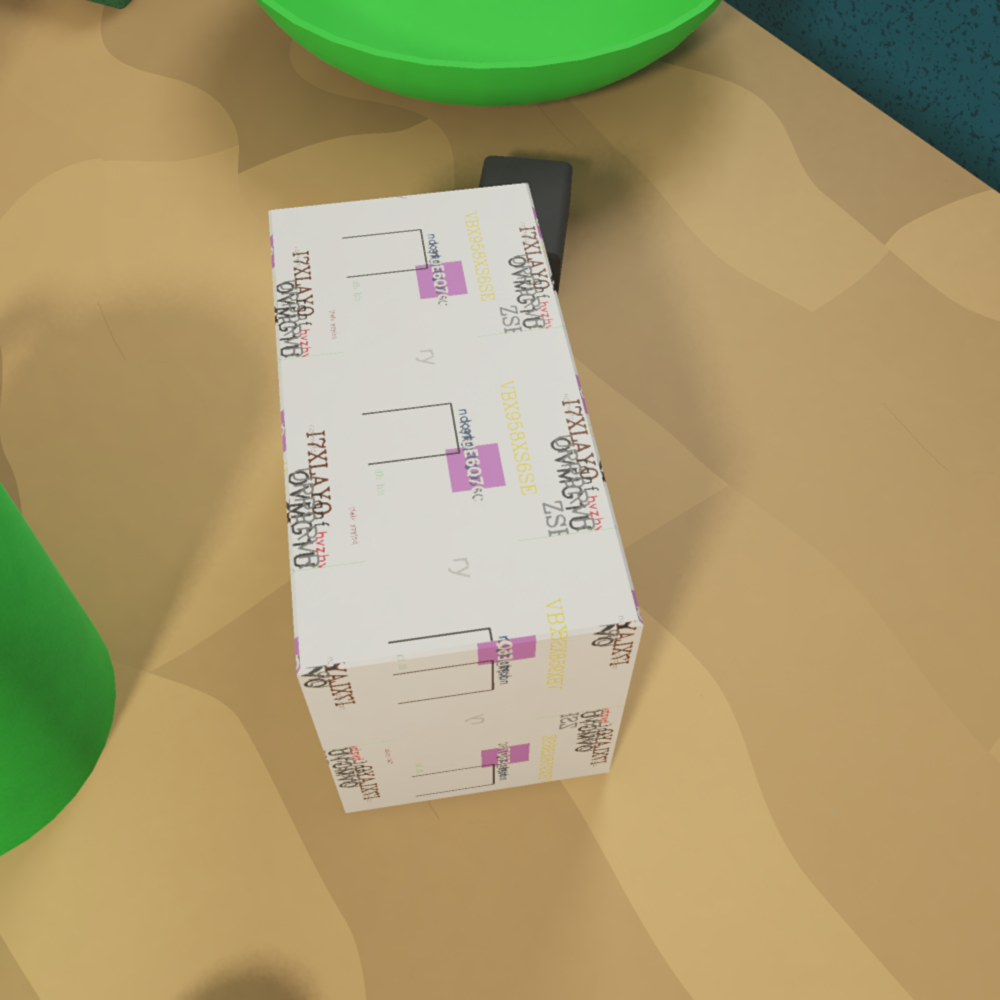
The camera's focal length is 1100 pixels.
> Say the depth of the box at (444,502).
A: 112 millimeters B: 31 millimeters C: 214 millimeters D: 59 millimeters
C
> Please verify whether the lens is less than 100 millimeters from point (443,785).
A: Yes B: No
B
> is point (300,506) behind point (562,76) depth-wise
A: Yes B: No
B
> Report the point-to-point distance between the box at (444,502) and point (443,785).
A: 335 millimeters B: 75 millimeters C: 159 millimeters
B
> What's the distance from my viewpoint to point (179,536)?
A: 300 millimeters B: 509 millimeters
A
